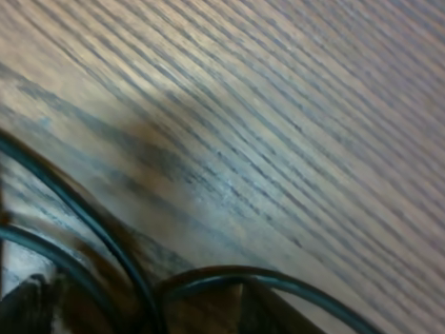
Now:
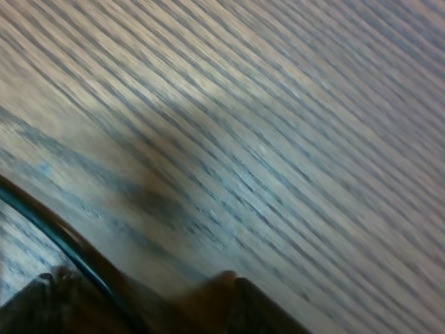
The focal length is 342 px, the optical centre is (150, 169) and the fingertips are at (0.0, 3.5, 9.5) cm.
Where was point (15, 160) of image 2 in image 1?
[15, 115]
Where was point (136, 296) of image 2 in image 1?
[135, 243]
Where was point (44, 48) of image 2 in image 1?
[41, 4]
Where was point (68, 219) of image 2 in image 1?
[69, 170]
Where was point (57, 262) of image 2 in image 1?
[58, 215]
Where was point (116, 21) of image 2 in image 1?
out of view
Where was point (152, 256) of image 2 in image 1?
[149, 205]
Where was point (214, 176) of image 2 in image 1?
[210, 128]
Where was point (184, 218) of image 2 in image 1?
[181, 169]
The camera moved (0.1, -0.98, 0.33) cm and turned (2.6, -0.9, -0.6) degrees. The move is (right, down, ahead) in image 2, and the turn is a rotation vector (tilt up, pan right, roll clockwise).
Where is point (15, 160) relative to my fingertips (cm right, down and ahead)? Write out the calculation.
Match in image 1: (15, 115)
Lens distortion: small
Corrected for the turn = (15, 115) rotated by (-2.6, 0.9, 0.6) degrees = (22, 130)
Parallax in y = 130 − 160 = -30 px
Pixels from centre = 130 − 169 = -39 px
Depth = (focal length × move down − pixels from centre × move ahead) ÷ parallax = (342 × (-0.98) − (-39) × 0.33) ÷ (-30) = (-335.16 − (-12.87)) ÷ (-30) = -322.29 ÷ (-30) = 10.7 cm
Right of the camera = (x − centre x) × depth ÷ focal length = (15 − 150) × 10.7 ÷ 342 = -4.2 cm
Down from the camera = (y − centre y) × depth ÷ focal length = (160 − 169) × 10.7 ÷ 342 = -0.3 cm
Offset = (right, down, depth) − fingertips = (-4.2, -0.3, 10.7) − (0.0, 3.5, 9.5) = (-4.2, -3.8, 1.2) cm
Between the fingers? no
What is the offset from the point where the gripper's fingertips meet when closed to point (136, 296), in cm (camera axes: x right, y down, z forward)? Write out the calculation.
Match in image 1: (135, 243)
Lens distortion: small
Corrected for the turn = (135, 243) rotated by (-2.6, 0.9, 0.6) degrees = (139, 259)
Parallax in y = 259 − 296 = -37 px
Pixels from centre = 259 − 169 = 90 px
Depth = (focal length × move down − pixels from centre × move ahead) ÷ parallax = (342 × (-0.98) − 90 × 0.33) ÷ (-37) = (-335.16 − 29.7) ÷ (-37) = -364.86 ÷ (-37) = 9.9 cm
Right of the camera = (x − centre x) × depth ÷ focal length = (136 − 150) × 9.9 ÷ 342 = -0.4 cm
Down from the camera = (y − centre y) × depth ÷ focal length = (296 − 169) × 9.9 ÷ 342 = 3.7 cm
Offset = (right, down, depth) − fingertips = (-0.4, 3.7, 9.9) − (0.0, 3.5, 9.5) = (-0.4, 0.2, 0.4) cm
Between the fingers? yes
